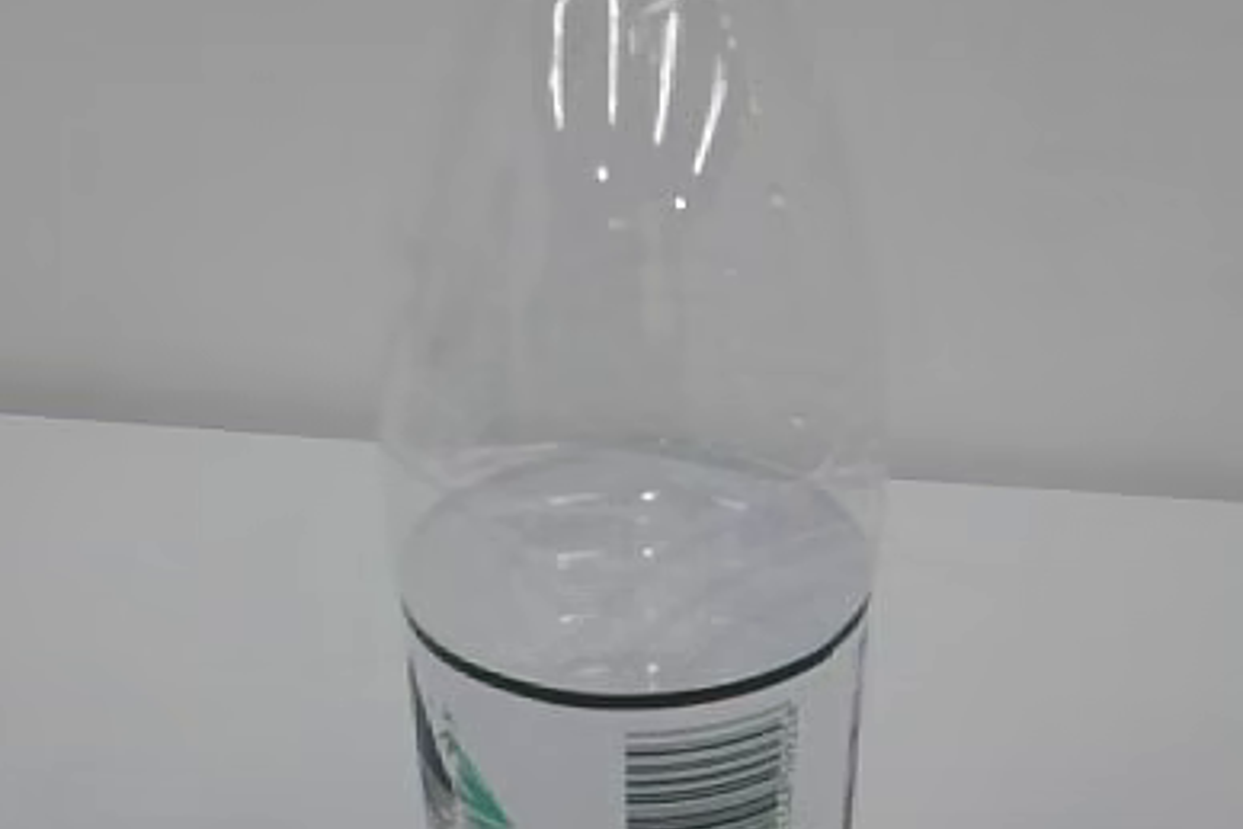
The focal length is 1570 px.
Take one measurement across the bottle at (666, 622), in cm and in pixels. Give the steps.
True size ≈ 5.7 cm
Opposite edges: (408, 622), (863, 622)
Size in the image = 863 − 408 = 455 px
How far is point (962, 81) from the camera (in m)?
0.443
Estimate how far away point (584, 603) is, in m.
0.183
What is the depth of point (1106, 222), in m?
0.458
